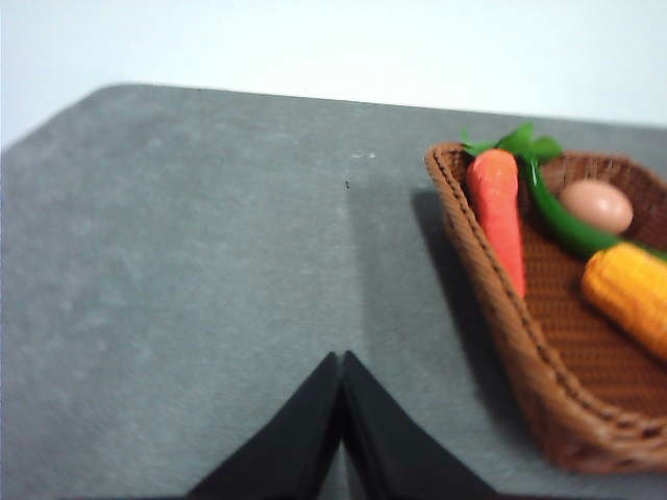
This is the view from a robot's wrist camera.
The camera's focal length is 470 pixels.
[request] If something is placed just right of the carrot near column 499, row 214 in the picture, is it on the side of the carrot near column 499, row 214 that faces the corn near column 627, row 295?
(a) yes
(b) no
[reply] (a)
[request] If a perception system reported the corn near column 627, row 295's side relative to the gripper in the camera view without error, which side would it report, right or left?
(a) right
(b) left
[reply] (a)
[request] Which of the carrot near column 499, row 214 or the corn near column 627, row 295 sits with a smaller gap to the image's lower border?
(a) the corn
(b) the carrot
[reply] (a)
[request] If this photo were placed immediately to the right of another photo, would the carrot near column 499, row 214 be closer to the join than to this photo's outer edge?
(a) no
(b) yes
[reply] (a)
